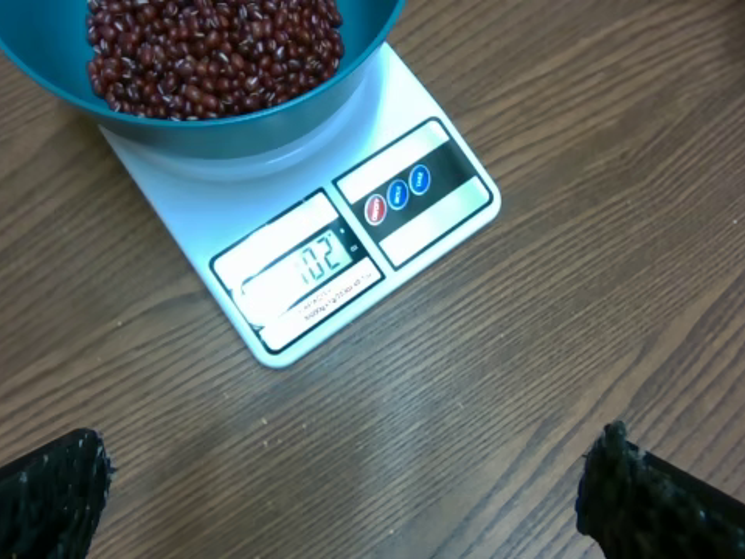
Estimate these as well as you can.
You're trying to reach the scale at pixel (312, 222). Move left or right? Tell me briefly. I'd say left.
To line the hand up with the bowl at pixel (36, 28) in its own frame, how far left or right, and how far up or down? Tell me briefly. It's 12.9 cm to the left and 7.5 cm up.
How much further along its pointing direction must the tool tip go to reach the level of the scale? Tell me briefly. Approximately 16.7 cm.
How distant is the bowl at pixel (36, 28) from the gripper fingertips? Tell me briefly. 21.6 cm in a straight line.
